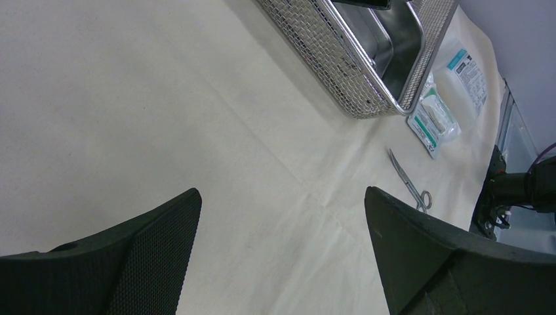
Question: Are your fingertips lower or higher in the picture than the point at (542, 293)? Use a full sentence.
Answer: In the picture, the fingertips appear higher than the point at (542, 293).

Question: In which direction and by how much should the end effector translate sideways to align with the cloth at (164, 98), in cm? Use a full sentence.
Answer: In the left-right direction, the cloth at (164, 98) is displaced from the claw by 9.2 centimeters left.

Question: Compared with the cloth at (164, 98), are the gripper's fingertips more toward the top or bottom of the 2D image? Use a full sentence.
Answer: The gripper's fingertips are closer to the bottom edge than the cloth at (164, 98).

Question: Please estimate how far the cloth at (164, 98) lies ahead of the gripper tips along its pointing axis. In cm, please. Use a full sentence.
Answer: The approach depth from the fingertips to the cloth at (164, 98) is about 9.6 centimeters.

